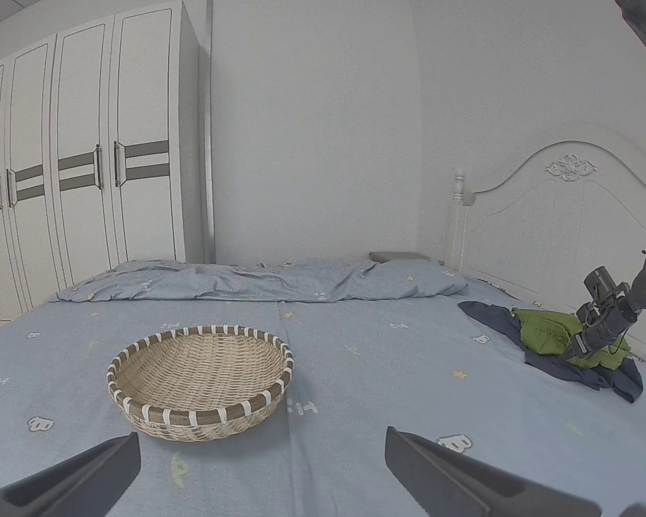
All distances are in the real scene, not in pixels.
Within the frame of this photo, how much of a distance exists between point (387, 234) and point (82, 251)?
6.689 ft

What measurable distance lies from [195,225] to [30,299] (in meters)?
1.234

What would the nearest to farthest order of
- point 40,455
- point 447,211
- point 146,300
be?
point 40,455 → point 146,300 → point 447,211

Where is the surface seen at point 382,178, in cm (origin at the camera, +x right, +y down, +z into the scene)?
(44.4, -58.7, 201.5)

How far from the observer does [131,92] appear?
3.554 ft

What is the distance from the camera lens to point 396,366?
51.4cm

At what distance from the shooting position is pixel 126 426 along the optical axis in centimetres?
26.3

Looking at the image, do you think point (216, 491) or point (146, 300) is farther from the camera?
point (146, 300)

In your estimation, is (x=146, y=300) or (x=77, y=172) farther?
(x=77, y=172)

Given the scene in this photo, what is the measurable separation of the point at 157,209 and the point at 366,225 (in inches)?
55.69

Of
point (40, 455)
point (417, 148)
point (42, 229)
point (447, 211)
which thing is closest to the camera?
point (40, 455)

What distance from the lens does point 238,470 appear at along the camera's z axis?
0.791 feet

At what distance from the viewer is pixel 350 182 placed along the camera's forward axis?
6.450 feet

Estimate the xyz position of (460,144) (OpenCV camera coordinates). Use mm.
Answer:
(841, -692, 1557)

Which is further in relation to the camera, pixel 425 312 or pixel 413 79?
pixel 413 79

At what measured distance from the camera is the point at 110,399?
12.14 inches

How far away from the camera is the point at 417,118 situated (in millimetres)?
1999

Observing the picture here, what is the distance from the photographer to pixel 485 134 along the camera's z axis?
4.390ft

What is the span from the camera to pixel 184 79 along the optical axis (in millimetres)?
1236

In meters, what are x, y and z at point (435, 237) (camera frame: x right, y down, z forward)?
(0.791, -0.158, 1.893)

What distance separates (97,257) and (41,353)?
101.1 cm

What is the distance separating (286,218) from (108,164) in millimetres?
1171

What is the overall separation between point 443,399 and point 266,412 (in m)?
0.309
